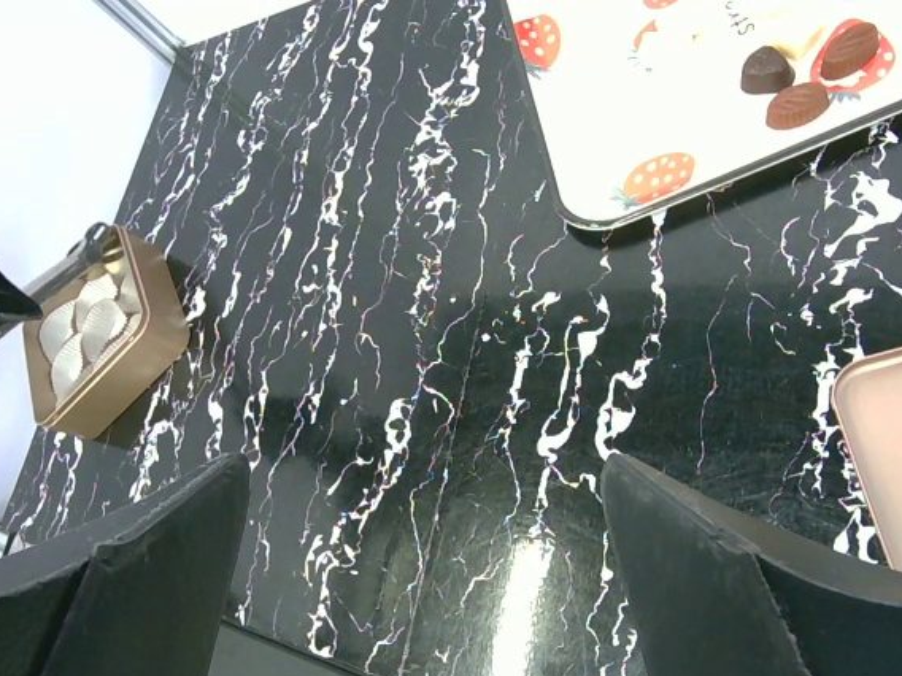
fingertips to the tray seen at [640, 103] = 43.1 centimetres
